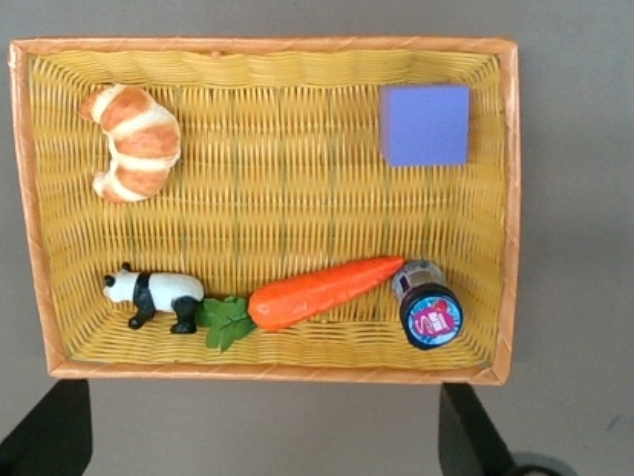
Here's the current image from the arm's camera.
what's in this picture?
a yellow wicker basket on a grey surface holds a croissant, a purple block, a toy panda, a carrot and a small jar with a black lid.
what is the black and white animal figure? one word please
panda
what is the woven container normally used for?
it's normally used for holding or carrying things.
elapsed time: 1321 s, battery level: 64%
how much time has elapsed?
1321 s have elapsed.
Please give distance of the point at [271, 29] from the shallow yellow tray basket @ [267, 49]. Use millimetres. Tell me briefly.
Around 68 mm.
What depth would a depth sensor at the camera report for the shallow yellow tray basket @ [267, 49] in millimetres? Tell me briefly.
I'd say 444 mm.
